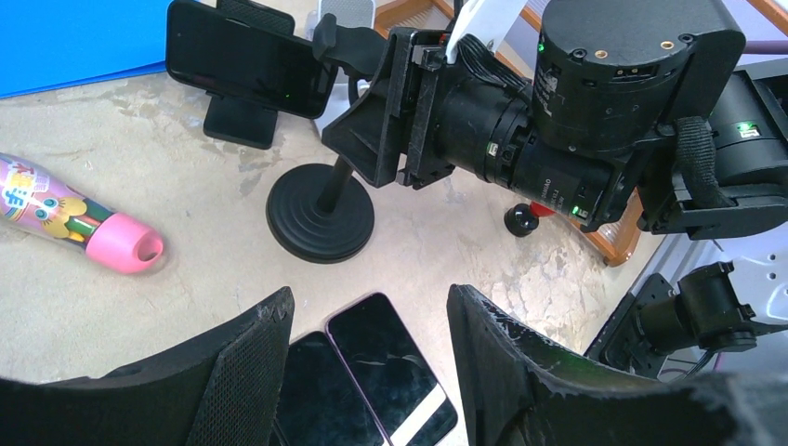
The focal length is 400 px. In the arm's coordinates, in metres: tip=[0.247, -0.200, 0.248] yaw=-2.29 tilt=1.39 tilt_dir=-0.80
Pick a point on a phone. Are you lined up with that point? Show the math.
Phone: pixel (253, 64)
Going straight down, the gripper lands at: (286, 390)
Gap right in the image: about -0.082 m
Gap up in the image: about 0.266 m
Image right, in the arm's axes = (cos(yaw), sin(yaw)) = (cos(-2.29), sin(-2.29)) = (-0.659, -0.752)
Image up, in the arm's axes = (-sin(yaw), cos(yaw)) = (0.752, -0.659)
Move = gap right * image right + gap up * image up = -0.082 * (-0.659, -0.752) + 0.266 * (0.752, -0.659) = (0.254, -0.114) m
New position = tip + move = (0.247, -0.200) + (0.254, -0.114) = (0.501, -0.314) m
Length of the move = sqrt(0.254^2 + (-0.114)^2) = 0.278 m
Lined up (within 0.02 m)? 0.278 >= 0.02, so no
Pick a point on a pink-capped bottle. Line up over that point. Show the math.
Pink-capped bottle: pixel (50, 211)
Going straight down, the gripper lands at: (286, 390)
Gap right in the image: about -0.192 m
Gap up in the image: about 0.103 m
Image right, in the arm's axes = (cos(yaw), sin(yaw)) = (cos(-2.29), sin(-2.29)) = (-0.659, -0.752)
Image up, in the arm's axes = (-sin(yaw), cos(yaw)) = (0.752, -0.659)
Move = gap right * image right + gap up * image up = -0.192 * (-0.659, -0.752) + 0.103 * (0.752, -0.659) = (0.204, 0.077) m
New position = tip + move = (0.247, -0.200) + (0.204, 0.077) = (0.451, -0.123) m
Length of the move = sqrt(0.204^2 + 0.077^2) = 0.218 m
Lined up before the move (within 0.02 m)? 0.218 >= 0.02, so no
